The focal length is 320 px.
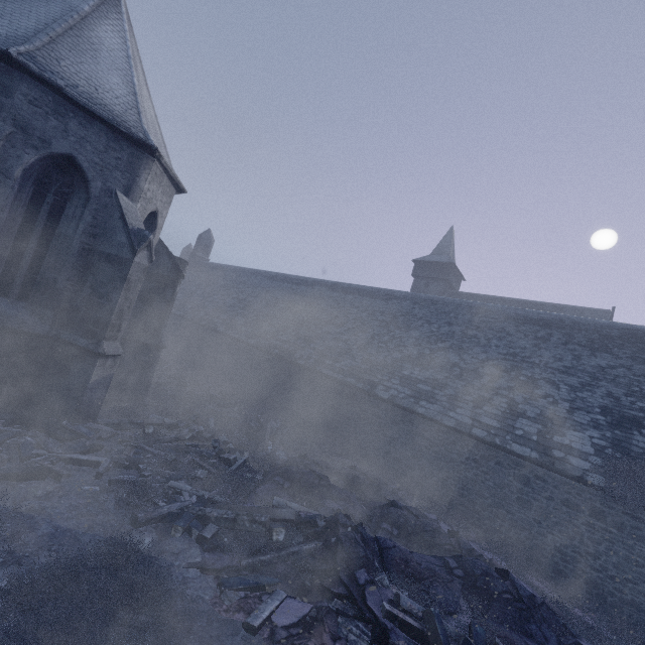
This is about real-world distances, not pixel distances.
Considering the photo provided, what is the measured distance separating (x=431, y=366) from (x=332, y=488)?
7.49m

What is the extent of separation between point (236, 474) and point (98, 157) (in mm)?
8359

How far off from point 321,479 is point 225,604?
433 centimetres

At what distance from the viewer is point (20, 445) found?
6727mm

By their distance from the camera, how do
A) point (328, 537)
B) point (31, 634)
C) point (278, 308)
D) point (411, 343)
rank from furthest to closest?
point (278, 308)
point (411, 343)
point (328, 537)
point (31, 634)

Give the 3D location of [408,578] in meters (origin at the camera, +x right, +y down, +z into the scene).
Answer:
(1.67, 4.98, 6.26)

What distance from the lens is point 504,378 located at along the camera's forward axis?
12.6 metres

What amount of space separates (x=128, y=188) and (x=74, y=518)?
24.5 feet

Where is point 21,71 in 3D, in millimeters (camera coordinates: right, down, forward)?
(-6038, -5047, 6473)

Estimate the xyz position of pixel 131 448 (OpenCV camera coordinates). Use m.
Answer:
(-4.76, 3.15, 8.03)

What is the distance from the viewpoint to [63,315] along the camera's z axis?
26.2ft

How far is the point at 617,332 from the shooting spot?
13.8 meters

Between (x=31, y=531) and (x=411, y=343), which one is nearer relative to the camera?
(x=31, y=531)

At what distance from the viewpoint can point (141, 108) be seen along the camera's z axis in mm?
8789

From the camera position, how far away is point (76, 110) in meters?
7.24

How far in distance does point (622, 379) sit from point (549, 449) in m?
4.59

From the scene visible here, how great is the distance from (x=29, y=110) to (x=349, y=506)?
11.3 m

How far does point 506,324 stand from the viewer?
52.1 ft

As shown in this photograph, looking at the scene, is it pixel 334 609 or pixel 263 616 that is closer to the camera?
pixel 263 616

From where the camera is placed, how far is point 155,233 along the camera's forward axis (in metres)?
10.4

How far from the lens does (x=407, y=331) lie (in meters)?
16.9

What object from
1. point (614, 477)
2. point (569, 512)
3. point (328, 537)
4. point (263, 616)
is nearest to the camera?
point (263, 616)

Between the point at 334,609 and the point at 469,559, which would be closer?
the point at 334,609
